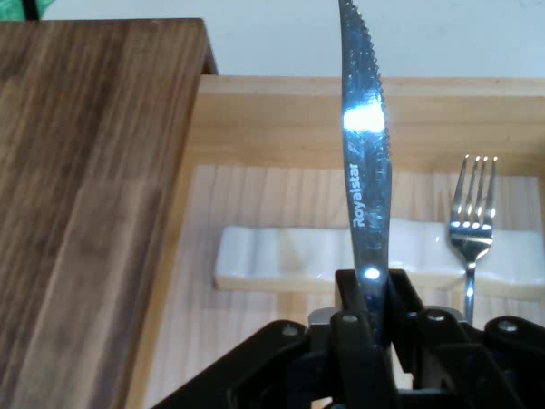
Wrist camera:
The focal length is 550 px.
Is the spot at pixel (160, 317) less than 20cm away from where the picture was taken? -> No
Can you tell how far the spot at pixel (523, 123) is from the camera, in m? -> Around 0.356m.
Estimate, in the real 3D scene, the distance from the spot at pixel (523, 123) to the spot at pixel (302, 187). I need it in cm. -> 15.9cm
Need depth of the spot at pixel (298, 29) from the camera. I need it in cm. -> Roughly 54.7cm from the viewpoint.
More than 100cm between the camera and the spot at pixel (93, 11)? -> No
